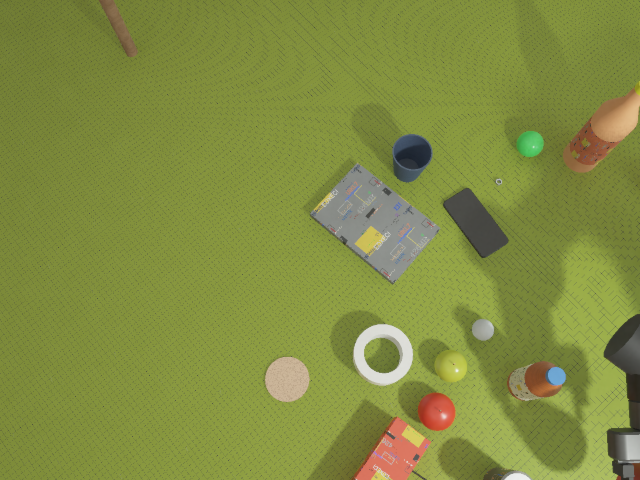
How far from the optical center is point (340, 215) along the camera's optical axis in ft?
4.342

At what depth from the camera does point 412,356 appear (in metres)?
1.205

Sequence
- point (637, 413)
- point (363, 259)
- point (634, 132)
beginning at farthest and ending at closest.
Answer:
point (634, 132) > point (363, 259) > point (637, 413)

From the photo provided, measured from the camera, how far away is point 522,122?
1.409 meters

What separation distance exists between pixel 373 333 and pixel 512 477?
353 millimetres

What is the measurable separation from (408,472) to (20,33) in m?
1.317

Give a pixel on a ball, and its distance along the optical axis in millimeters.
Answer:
[530, 143], 1335 millimeters

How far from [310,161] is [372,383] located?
1.639 ft

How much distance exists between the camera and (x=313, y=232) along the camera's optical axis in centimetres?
133.2

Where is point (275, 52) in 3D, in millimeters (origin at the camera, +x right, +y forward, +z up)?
(-105, 1466, 443)

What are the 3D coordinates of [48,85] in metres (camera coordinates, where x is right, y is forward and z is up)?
(-0.630, 1.440, 0.359)

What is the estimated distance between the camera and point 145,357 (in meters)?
1.253

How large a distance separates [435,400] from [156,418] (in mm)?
543

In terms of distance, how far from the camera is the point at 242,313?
1.279 m

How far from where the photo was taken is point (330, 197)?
133.6 centimetres

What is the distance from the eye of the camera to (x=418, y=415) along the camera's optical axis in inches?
46.79

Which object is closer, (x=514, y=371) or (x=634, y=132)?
(x=514, y=371)

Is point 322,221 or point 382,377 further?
point 322,221
